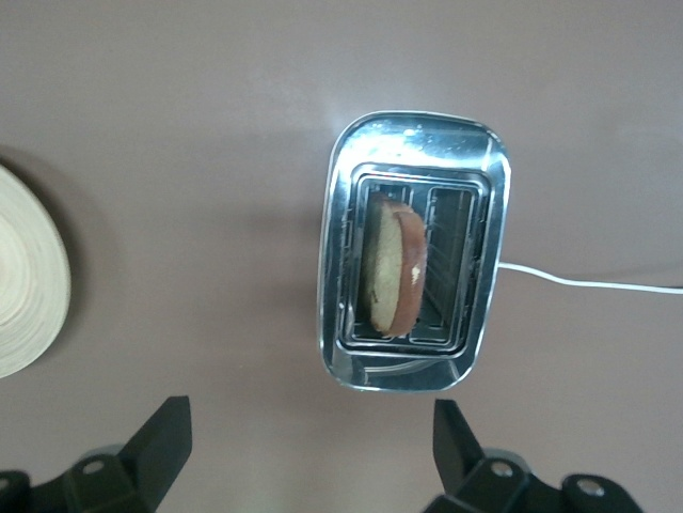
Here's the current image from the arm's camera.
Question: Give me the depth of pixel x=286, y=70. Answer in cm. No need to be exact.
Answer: 48

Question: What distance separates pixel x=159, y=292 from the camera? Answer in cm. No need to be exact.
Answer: 54

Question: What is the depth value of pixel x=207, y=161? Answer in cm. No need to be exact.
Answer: 50

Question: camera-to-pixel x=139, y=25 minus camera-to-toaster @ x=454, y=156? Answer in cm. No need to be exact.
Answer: 13

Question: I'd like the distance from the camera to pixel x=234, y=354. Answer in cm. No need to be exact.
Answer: 56

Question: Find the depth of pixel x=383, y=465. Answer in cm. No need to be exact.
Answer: 61

